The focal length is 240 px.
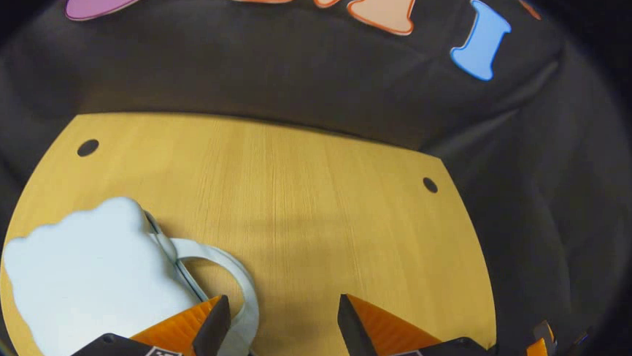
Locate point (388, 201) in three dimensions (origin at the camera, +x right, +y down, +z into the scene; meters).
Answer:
(0.162, 0.055, 0.499)

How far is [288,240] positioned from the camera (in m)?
0.36

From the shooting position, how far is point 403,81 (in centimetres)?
43.3

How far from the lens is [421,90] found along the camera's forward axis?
453 mm

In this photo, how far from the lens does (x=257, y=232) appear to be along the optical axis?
354 mm

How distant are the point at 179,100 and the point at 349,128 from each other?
1.319 ft

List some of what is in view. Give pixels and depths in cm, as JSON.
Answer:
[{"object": "looped handle", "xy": [248, 292], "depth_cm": 24.4}, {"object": "light wooden worktop", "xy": [297, 217], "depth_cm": 39.7}]

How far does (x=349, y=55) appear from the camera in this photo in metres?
0.38

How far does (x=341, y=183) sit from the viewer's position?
1.587ft

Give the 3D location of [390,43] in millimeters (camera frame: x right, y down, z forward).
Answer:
(143, -286, 352)

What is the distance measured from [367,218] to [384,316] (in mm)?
350

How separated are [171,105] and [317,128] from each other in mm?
359

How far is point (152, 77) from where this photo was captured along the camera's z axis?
34.9cm

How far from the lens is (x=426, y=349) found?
6.3 cm

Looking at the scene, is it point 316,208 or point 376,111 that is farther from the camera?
point 376,111

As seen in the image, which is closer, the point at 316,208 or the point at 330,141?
the point at 316,208

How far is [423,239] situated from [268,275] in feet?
1.14

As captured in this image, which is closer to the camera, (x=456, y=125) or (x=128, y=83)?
(x=128, y=83)
